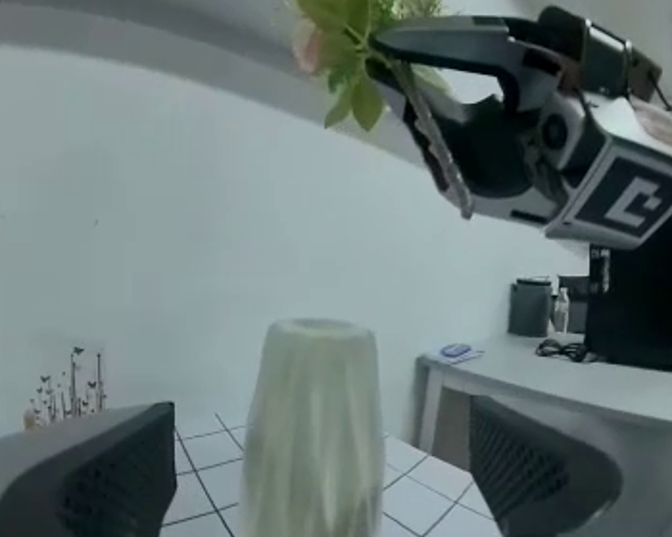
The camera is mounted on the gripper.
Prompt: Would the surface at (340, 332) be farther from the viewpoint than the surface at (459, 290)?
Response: Nope

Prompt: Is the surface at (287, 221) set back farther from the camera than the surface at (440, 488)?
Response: Yep

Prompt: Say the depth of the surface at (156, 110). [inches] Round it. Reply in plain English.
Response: The estimated depth of the surface at (156, 110) from the camera is 16 inches.

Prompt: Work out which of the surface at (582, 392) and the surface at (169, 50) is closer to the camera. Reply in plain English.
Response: Between the surface at (582, 392) and the surface at (169, 50), the lens is nearest to the surface at (169, 50).

